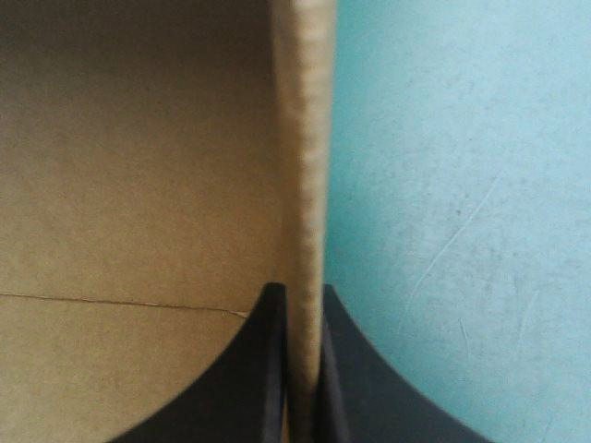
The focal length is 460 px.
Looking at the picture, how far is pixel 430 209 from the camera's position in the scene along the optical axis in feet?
0.71

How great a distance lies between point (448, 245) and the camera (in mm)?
211

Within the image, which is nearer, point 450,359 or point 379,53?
point 450,359

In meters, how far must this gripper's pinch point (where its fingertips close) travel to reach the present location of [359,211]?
0.11

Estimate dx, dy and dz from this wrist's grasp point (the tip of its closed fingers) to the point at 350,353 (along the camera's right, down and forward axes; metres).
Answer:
(0.009, -0.003, -0.036)

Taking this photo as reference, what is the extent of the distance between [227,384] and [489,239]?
0.17 m

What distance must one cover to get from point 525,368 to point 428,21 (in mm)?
174

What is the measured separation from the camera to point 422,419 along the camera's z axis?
0.214 ft

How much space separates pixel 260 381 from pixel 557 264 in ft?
0.56

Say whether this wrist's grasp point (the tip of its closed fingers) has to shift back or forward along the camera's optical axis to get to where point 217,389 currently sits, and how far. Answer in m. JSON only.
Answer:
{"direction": "back", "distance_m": 0.049}

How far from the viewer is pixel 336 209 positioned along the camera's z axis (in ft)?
0.74

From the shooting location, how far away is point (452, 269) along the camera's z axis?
0.683 ft

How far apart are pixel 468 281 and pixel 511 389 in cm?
4.6

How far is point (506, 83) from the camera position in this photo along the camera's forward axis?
0.22 metres

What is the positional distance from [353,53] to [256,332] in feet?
0.62

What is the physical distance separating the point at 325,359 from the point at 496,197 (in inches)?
6.20

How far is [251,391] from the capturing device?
7.2cm

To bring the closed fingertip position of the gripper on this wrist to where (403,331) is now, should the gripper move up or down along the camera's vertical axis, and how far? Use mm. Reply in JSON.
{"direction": "down", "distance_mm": 27}

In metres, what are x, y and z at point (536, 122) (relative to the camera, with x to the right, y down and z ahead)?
(0.114, -0.036, 0.216)

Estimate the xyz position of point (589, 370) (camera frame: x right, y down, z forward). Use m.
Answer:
(0.120, 0.069, 0.186)

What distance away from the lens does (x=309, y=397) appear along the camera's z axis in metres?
0.10

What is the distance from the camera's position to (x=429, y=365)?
200mm

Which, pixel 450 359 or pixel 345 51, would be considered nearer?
pixel 450 359

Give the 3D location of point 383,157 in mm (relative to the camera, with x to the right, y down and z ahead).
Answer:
(45, -21, 228)
